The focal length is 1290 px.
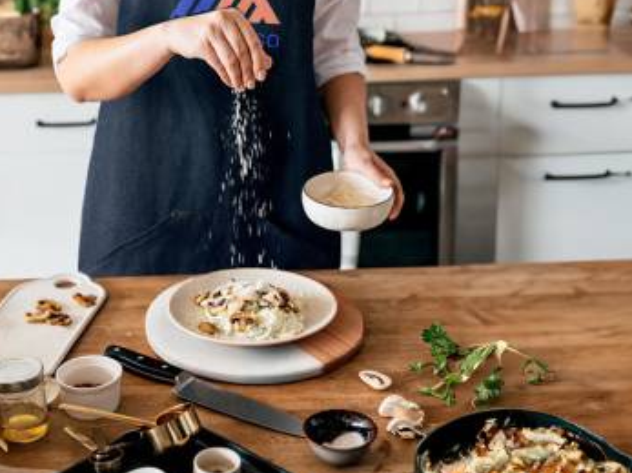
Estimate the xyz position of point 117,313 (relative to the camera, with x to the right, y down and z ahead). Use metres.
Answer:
(-0.35, 0.14, 2.25)

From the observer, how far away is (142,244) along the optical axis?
2745 millimetres

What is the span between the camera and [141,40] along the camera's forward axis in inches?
91.1

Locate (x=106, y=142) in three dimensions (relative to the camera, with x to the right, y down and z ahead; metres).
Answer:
(-0.46, -0.21, 2.81)

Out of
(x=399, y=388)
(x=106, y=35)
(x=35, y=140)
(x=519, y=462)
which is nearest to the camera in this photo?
(x=519, y=462)

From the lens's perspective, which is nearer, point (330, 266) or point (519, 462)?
point (519, 462)

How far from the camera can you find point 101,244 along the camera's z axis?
111 inches

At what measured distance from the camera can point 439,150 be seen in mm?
4140

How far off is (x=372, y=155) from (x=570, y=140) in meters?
1.93

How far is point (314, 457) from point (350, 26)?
126 cm

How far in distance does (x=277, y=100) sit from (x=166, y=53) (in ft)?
1.64

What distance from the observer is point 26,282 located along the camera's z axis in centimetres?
234

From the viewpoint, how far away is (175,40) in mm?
2186

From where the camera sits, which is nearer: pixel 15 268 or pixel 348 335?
pixel 348 335

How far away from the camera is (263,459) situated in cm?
179

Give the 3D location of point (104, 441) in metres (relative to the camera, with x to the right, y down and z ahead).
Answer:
(-0.30, 0.29, 1.84)

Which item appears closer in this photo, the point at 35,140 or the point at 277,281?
the point at 277,281

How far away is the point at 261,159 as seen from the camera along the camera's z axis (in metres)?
2.79

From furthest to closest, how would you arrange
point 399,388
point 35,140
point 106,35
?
point 35,140 → point 106,35 → point 399,388

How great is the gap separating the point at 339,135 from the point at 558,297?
588mm

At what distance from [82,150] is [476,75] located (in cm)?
128

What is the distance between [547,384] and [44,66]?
255 centimetres

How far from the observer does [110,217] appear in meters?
2.80
